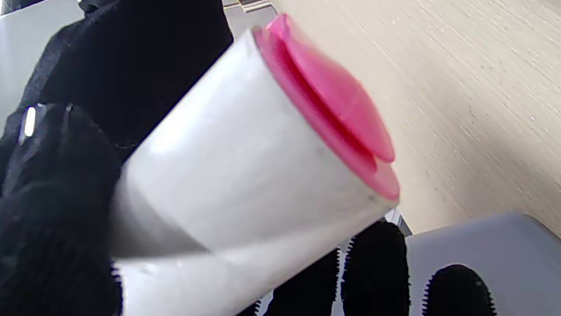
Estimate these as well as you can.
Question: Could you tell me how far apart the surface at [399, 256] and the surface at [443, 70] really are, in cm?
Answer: 26.2 cm

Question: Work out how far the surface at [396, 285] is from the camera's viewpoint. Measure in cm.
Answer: 12.7 cm

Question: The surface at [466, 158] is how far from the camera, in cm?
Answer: 36.1 cm

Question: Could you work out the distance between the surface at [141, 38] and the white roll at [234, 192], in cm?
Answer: 8.8 cm

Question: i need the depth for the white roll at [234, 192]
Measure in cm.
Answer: 8.7 cm

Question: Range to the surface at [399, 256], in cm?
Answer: 13.2 cm

